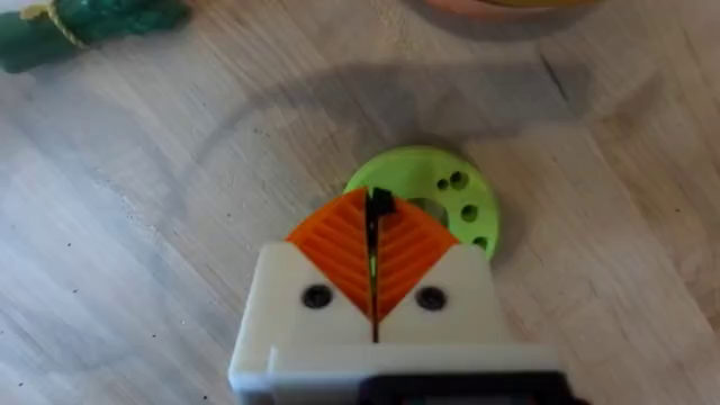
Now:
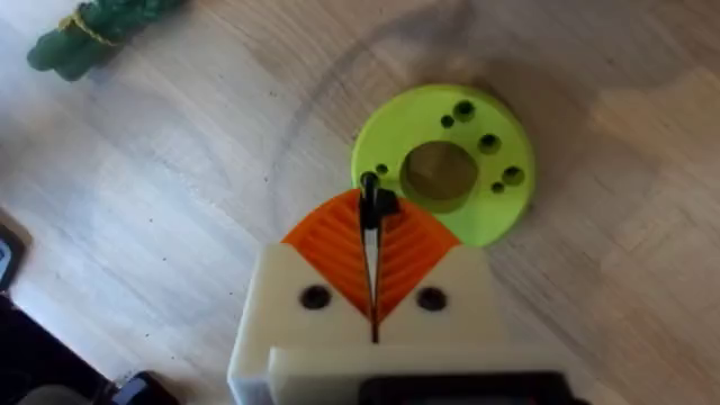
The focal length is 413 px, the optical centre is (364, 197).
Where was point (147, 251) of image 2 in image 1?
[54, 281]
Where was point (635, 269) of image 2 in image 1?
[551, 329]
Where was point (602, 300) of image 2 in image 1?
hidden
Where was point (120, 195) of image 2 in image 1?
[35, 211]
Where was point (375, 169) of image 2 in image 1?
hidden
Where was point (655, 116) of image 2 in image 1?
[579, 205]
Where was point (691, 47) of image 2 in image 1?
[607, 157]
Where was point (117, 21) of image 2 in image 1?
[99, 26]
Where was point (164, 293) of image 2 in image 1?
[64, 333]
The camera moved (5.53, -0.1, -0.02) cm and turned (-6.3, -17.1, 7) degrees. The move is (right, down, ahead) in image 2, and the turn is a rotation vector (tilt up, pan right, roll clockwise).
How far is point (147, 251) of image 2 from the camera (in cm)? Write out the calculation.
Match in image 1: (54, 281)
Lens distortion: small
With the camera's turn undone = (54, 281) rotated by (6.3, 17.1, -7) degrees = (226, 250)
Disparity in x = 226 - 147 = 79 px
Pixels from centre = 226 - 364 = -138 px
Depth = (focal length × move right - pixels from centre × move ahead) / disparity = (413 × 5.53 - (-138) × (-0.02)) / 79 = (2283.89 - 2.76) / 79 = 2281.13 / 79 = 28.9 cm
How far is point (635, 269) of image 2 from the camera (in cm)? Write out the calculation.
Match in image 1: (551, 329)
Lens distortion: small
With the camera's turn undone = (551, 329) rotated by (6.3, 17.1, -7) degrees = (736, 267)
Disparity in x = 736 - 635 = 101 px
Pixels from centre = 736 - 364 = 372 px
Depth = (focal length × move right - pixels from centre × move ahead) / disparity = (413 × 5.53 - 372 × (-0.02)) / 101 = (2283.89 - (-7.44)) / 101 = 2291.33 / 101 = 22.7 cm
